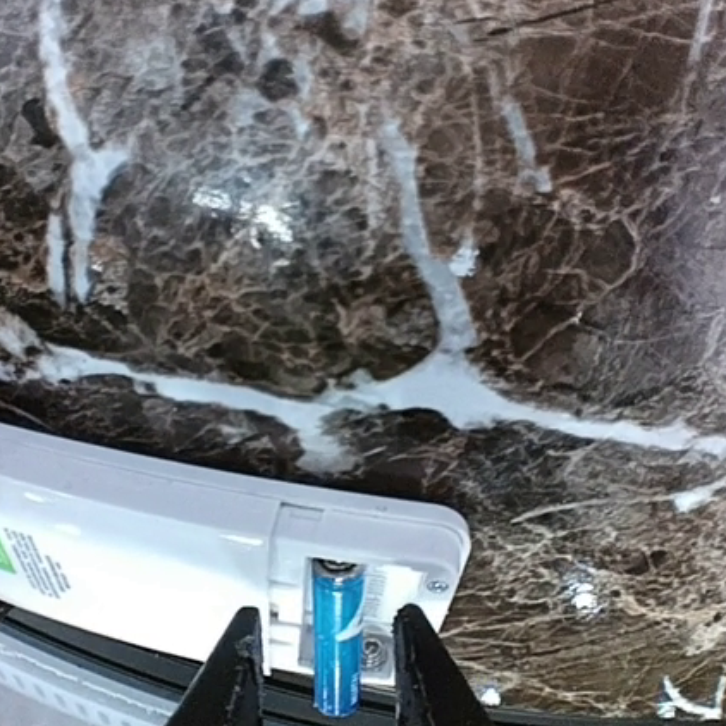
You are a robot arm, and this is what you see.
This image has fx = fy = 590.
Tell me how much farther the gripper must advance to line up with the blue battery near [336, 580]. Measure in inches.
0.4 in in the pointing direction.
